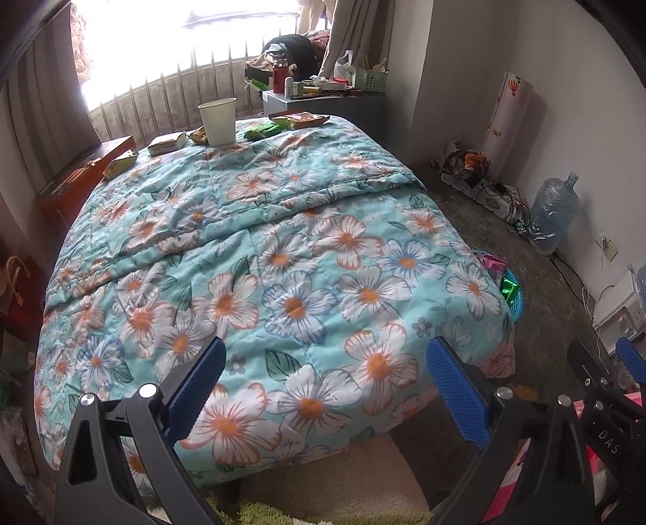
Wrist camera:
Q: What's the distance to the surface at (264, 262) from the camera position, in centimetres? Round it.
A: Its depth is about 24 cm.
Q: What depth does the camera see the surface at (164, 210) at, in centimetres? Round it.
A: Depth: 27 cm.
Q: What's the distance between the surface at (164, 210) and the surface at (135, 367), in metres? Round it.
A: Somewhere around 0.20 m.
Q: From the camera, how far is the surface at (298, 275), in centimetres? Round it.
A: Somewhere near 23 cm.
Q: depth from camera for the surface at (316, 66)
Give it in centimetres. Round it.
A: Roughly 116 cm from the viewpoint.
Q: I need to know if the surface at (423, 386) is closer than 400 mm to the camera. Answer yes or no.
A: Yes
